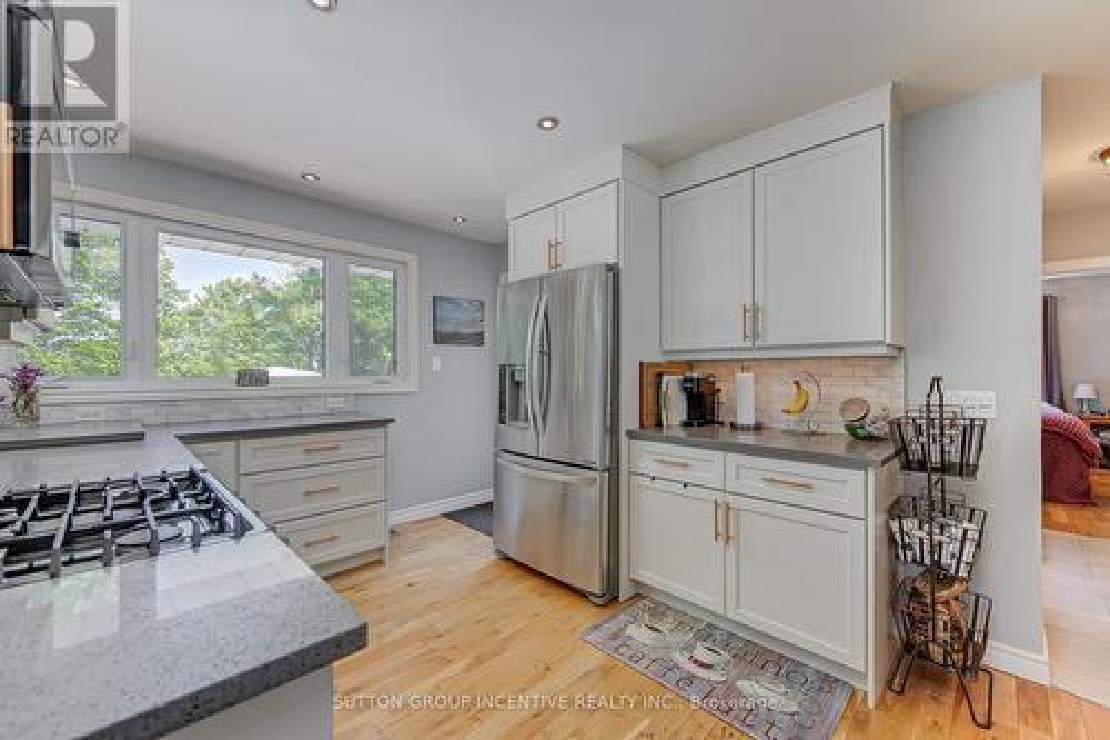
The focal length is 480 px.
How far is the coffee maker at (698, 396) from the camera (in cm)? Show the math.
Edge pixels: (700, 374), (700, 426)
True size ~ 29.2 cm
Apparent size = 426 - 374 = 52 px
Depth = focal length * true size / apparent size = 480 * 29.2 / 52 = 269.5 cm
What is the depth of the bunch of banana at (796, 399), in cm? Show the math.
Edge pixels: (800, 381), (787, 415)
True size ~ 18.3 cm
Apparent size = sqrt((800 - 787)**2 + (415 - 381)**2) = 36 px
Depth = focal length * true size / apparent size = 480 * 18.3 / 36 = 244.0 cm
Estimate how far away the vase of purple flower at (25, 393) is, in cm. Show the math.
Edge pixels: (23, 363), (23, 424)
True size ~ 28.1 cm
Apparent size = 424 - 363 = 61 px
Depth = focal length * true size / apparent size = 480 * 28.1 / 61 = 221.1 cm
